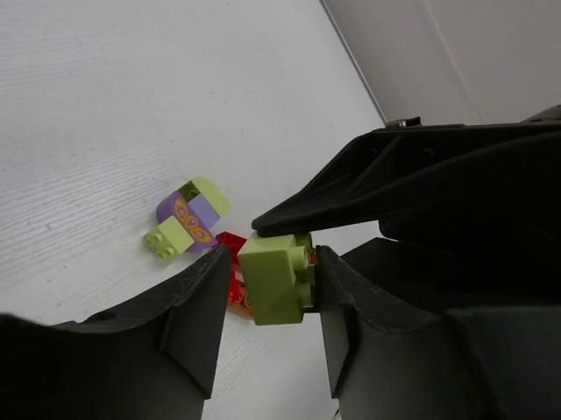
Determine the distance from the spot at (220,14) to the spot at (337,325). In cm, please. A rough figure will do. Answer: 50 cm.
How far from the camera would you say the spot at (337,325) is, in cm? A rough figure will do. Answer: 9 cm.
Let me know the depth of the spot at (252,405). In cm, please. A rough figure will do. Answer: 34 cm.
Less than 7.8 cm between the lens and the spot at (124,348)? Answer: Yep.
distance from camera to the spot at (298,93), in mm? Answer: 538 mm.
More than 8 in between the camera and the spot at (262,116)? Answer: Yep.
